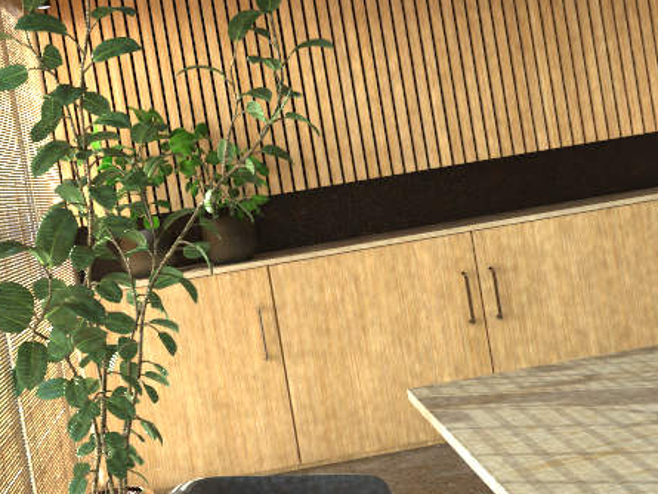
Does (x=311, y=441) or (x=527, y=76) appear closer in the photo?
(x=311, y=441)

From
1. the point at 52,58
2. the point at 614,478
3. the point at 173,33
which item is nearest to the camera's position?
the point at 614,478

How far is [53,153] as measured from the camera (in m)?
5.24

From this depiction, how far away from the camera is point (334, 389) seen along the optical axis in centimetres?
783

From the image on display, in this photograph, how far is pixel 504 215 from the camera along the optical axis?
8361 millimetres

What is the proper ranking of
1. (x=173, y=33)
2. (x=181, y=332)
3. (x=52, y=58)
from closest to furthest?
1. (x=52, y=58)
2. (x=181, y=332)
3. (x=173, y=33)

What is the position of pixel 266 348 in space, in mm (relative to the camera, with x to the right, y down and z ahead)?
(-368, 600, 7788)

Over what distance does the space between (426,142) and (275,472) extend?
7.55 feet

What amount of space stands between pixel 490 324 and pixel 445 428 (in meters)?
4.11

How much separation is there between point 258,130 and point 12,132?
7.51 feet

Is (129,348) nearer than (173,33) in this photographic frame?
Yes

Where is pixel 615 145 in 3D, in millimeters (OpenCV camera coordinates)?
(1913, -676, 8737)

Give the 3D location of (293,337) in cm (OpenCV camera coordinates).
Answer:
(-21, 54, 780)

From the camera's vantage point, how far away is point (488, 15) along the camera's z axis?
8.42m

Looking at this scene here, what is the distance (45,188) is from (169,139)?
1069 millimetres

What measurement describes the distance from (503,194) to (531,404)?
482 centimetres

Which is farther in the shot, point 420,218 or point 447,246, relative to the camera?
point 420,218

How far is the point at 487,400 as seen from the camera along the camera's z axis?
4.16 m

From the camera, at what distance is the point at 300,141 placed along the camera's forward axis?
8.38 meters

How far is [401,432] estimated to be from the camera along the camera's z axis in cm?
788

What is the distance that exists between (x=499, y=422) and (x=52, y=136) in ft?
16.6

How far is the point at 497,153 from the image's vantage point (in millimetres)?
8471

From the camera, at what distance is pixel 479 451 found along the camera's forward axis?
3467 millimetres
